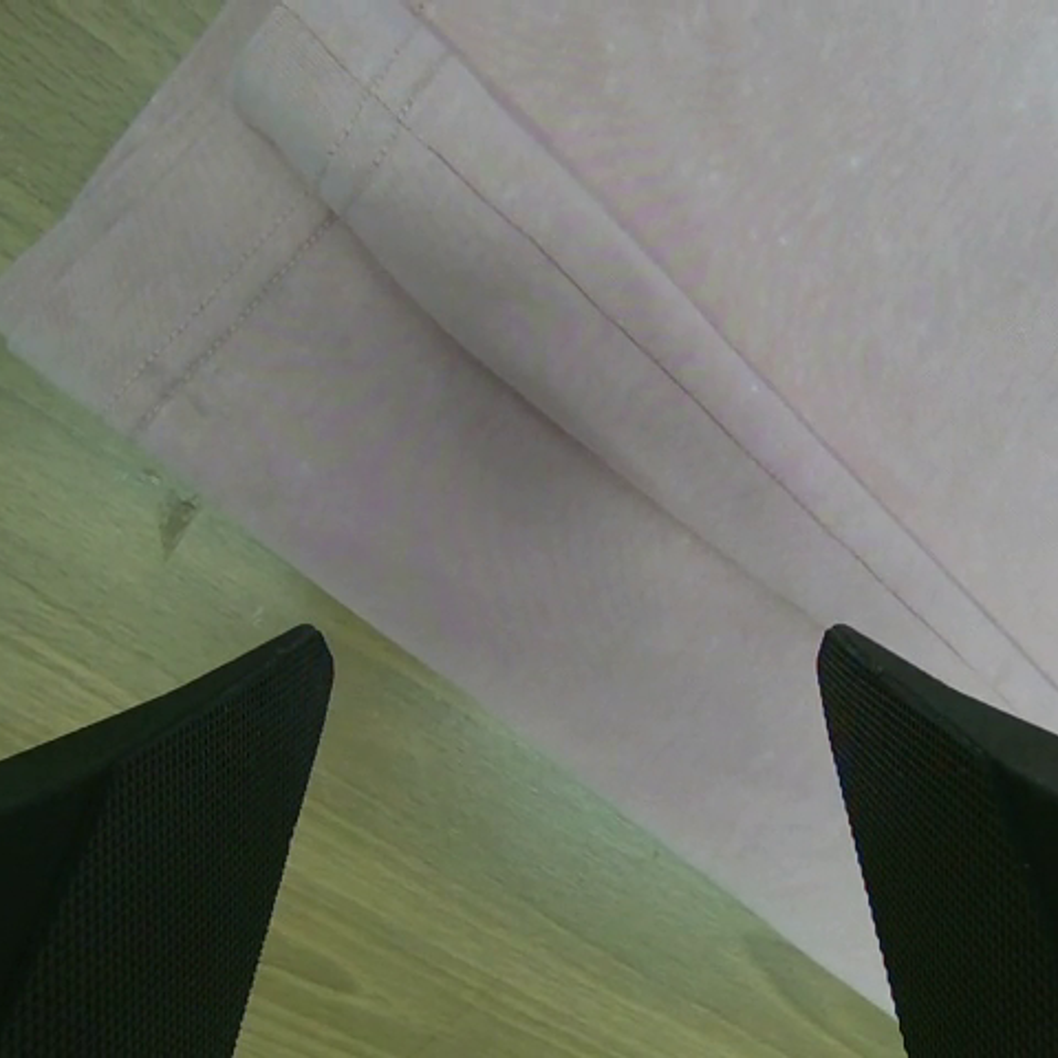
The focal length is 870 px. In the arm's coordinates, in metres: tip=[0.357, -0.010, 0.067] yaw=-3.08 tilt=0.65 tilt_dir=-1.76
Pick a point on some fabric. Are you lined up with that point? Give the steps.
Fabric: pixel (446, 287)
Going straight down, the gripper lands at: (537, 565)
Offset right in the picture ≈ -0.017 m
Offset up in the picture ≈ 0.062 m
Picture right, in the arm's axes = (cos(yaw), sin(yaw)) = (cos(-3.08), sin(-3.08)) = (-0.998, -0.062)
Picture up, in the arm's axes = (-sin(yaw), cos(yaw)) = (0.062, -0.998)
Move = offset right * picture right + offset up * picture up = -0.017 * (-0.998, -0.062) + 0.062 * (0.062, -0.998) = (0.021, -0.061) m
Target = tip + move = (0.357, -0.010) + (0.021, -0.061) = (0.378, -0.071) m
Distance to move = sqrt(0.021^2 + (-0.061)^2) = 0.065 m
Lined up (within 0.02 m)? 0.065 >= 0.02, so no
